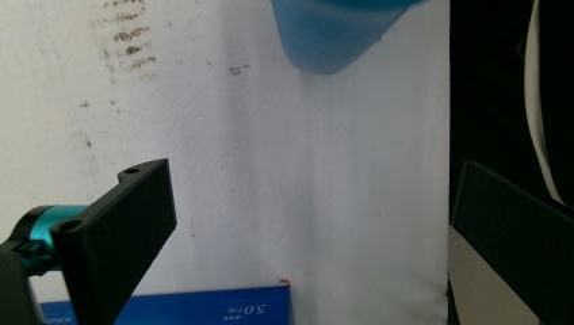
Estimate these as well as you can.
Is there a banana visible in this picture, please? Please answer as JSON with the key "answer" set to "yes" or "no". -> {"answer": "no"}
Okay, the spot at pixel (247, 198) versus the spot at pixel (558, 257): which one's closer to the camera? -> the spot at pixel (558, 257)
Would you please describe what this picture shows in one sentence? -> A robot gripper's two black jaws frame a white surface with some dark marks, where a light blue, cup-like object sits at the top edge and a flat, dark blue item with white printing lies at the bottom.
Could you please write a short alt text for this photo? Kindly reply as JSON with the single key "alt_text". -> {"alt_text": "Two black gripper jaws above a scuffed white surface, with a light blue object at the top and a darker blue item at the bottom."}
